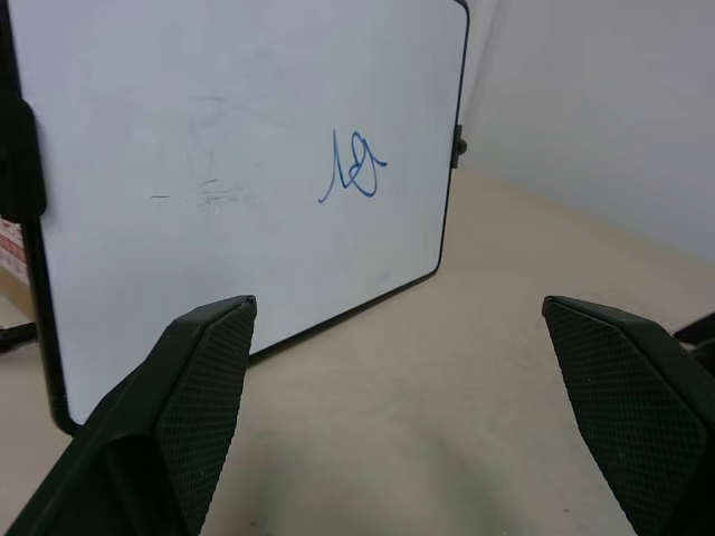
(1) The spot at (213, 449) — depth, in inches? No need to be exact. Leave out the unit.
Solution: 3
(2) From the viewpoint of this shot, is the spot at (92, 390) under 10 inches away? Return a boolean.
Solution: True
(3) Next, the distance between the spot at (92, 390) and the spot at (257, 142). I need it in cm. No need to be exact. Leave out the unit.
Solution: 11
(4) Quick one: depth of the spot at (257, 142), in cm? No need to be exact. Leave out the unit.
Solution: 18
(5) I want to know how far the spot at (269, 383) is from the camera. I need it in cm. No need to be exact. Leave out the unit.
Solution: 21
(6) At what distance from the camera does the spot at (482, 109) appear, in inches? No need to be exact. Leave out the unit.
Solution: 31
